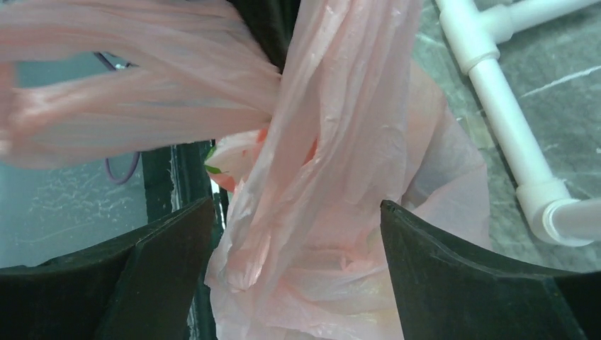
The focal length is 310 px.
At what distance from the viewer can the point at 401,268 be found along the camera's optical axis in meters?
0.116

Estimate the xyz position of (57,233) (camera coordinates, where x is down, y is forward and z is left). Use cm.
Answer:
(10.3, 48.1, 39.4)

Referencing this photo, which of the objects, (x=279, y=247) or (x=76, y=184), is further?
(x=76, y=184)

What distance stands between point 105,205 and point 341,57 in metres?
0.472

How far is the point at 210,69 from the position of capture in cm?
11.2

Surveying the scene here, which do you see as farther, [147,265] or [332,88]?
[332,88]

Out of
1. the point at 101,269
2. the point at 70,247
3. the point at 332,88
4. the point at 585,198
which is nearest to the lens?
the point at 101,269

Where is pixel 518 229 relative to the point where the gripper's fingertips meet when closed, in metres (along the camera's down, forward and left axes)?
(0.035, 0.116, -0.190)

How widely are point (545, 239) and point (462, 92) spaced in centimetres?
15.1

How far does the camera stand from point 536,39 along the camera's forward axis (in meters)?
0.291

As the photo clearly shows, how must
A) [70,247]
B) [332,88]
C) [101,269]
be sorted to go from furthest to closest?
[70,247], [332,88], [101,269]

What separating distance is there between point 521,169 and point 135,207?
17.99 inches

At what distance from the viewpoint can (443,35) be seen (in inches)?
12.79

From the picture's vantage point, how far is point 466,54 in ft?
0.933

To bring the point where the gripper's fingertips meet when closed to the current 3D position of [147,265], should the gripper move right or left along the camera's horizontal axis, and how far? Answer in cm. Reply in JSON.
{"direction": "left", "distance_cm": 4.1}

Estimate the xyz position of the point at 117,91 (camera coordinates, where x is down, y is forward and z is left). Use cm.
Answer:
(-2.6, 10.2, 6.3)

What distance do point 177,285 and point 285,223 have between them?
0.046 m

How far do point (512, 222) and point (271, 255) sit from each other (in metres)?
0.239

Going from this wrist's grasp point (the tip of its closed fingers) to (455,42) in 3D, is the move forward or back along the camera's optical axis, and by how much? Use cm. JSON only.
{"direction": "forward", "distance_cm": 14.7}

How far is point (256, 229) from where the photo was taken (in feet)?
0.425

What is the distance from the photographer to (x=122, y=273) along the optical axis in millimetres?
78

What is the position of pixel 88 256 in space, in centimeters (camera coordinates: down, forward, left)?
(2.3, 7.8, 5.6)

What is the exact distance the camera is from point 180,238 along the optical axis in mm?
113

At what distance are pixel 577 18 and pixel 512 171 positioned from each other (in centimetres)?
16.0

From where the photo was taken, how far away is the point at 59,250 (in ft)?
1.545

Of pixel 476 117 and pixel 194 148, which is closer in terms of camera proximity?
pixel 476 117

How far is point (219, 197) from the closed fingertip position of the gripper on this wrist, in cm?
25.5
